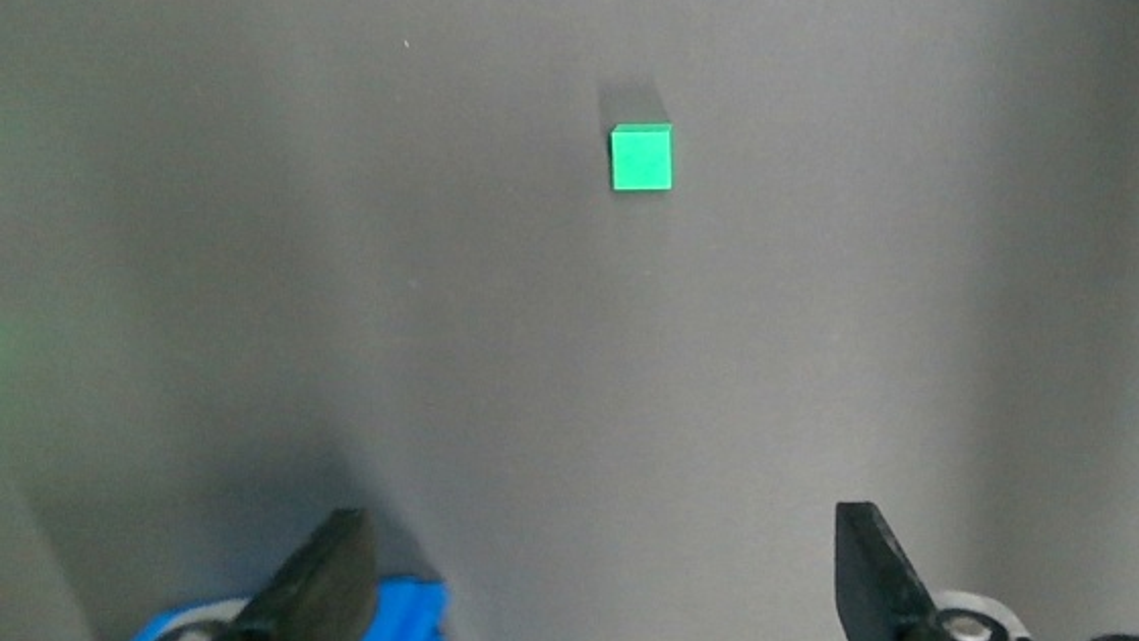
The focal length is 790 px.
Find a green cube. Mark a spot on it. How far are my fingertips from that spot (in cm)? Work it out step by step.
Where the fingertips would meet: at (607, 557), depth ≈ 16.4 cm
Green cube: at (639, 147), depth ≈ 47.4 cm
Ahead = object depth - fingertip depth = 47.4 - 16.4 = 31.0 cm
Right of the fingertips ≈ 0.0 cm
Down from the fingertips ≈ -12.9 cm
Total distance = sqrt(ahead^2 + right^2 + down^2) = sqrt(31.0^2 + 0.0^2 + (-12.9)^2) = 33.6 cm
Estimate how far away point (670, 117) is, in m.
0.497
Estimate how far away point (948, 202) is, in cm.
50.4
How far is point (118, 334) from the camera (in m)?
0.563
